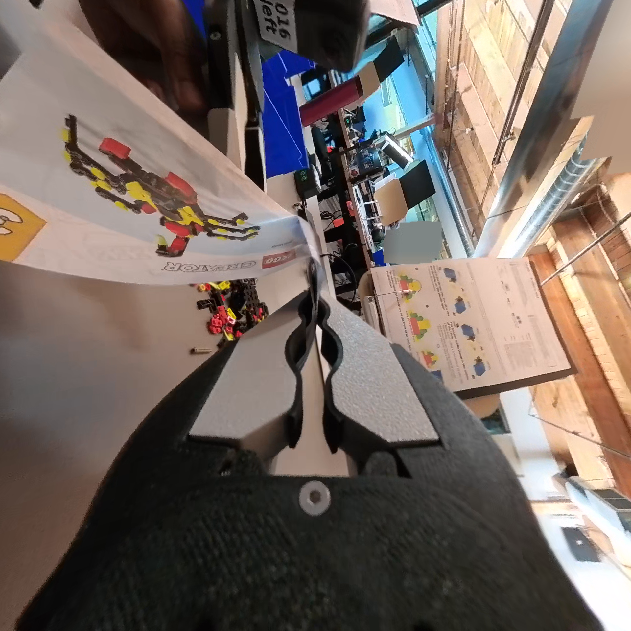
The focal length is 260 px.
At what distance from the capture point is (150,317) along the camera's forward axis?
234 mm

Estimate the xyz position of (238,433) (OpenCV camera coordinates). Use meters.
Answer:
(-0.019, 0.029, 0.065)

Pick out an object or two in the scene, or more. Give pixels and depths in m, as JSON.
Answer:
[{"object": "printed instruction board", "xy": [471, 324], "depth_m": 0.563}, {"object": "instruction booklet", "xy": [136, 204], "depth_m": 0.116}]

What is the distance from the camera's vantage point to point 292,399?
74 millimetres

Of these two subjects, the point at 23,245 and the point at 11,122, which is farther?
the point at 23,245

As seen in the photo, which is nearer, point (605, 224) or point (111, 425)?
point (111, 425)

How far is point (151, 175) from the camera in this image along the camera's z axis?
0.358 feet

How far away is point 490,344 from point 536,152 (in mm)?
3730

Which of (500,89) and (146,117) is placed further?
(500,89)

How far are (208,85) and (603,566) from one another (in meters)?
7.526

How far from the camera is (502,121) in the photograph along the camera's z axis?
16.320 ft

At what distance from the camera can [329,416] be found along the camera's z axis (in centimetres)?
7.3

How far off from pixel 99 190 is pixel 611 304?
5.080m

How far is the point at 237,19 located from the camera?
0.525ft

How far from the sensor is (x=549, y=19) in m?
3.104

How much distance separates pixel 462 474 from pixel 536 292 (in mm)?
785

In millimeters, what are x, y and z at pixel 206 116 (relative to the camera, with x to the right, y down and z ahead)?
(-66, -121, 161)

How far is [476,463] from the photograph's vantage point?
5.9cm
